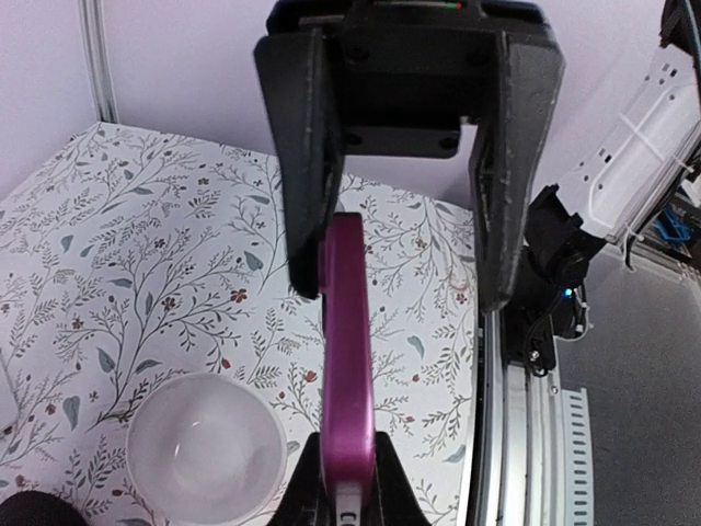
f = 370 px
The surface at <135, 33> lies at a distance from the surface at <616, 72> of about 77.1 cm.
The range from the camera to the surface at <616, 72> is 39.7 cm.
Of the surface at <391, 20> and the surface at <366, 390>, the camera is farther from the surface at <391, 20>.
In this image, the depth of the surface at <480, 430> is roughly 32.4 cm.
The surface at <429, 253> has a depth from the camera of 46.7 cm.
The straight-line distance between the surface at <391, 20> and the surface at <429, 253> is 38.5 cm.
